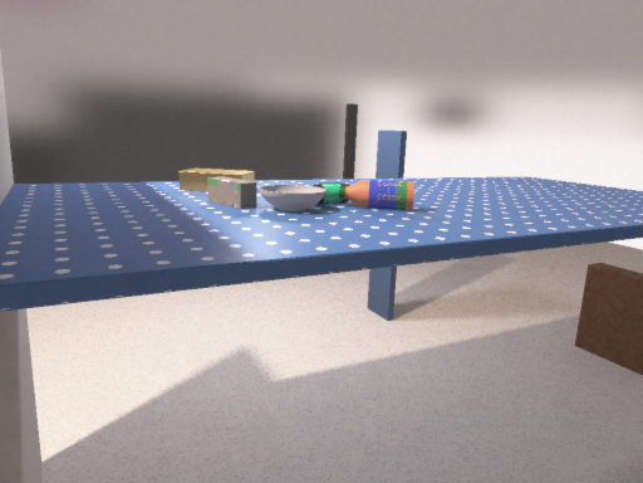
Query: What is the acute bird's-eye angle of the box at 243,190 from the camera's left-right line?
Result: 45°
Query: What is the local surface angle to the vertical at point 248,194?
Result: 0°
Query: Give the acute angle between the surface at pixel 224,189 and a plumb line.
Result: 0°
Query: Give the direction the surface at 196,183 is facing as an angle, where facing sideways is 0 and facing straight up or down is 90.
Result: 0°
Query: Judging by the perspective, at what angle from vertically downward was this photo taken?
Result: 77°
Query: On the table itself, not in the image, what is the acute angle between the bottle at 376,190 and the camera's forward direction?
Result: 84°
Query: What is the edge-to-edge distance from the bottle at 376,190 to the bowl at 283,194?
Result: 4.5 centimetres
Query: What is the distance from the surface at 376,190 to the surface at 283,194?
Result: 22.2 centimetres
